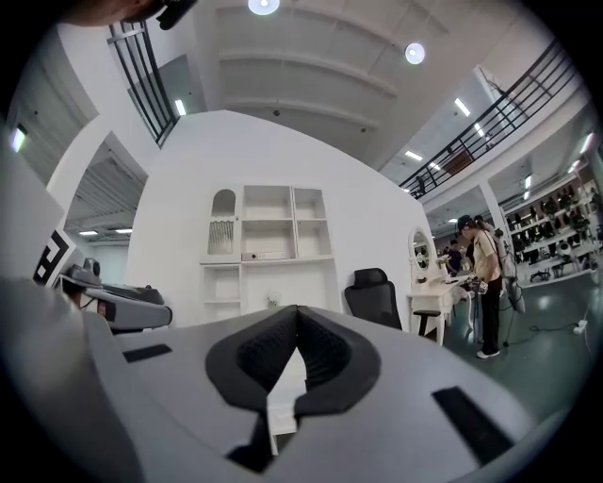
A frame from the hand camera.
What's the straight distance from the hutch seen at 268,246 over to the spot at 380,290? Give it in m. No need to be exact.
1.1 m
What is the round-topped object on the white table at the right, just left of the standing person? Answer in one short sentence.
It is an oval mirror with a white frame.
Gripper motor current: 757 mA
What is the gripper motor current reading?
757 mA
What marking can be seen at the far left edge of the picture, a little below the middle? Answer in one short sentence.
There is a blocky black-and-white marking, like part of a printed square code.
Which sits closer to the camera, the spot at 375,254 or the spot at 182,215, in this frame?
the spot at 182,215
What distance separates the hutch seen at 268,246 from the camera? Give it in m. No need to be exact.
1.3 m
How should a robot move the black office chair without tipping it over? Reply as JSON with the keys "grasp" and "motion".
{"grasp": "hold the backrest firmly", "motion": "push or pull slowly and keep it upright"}
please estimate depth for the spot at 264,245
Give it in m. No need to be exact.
1.3 m
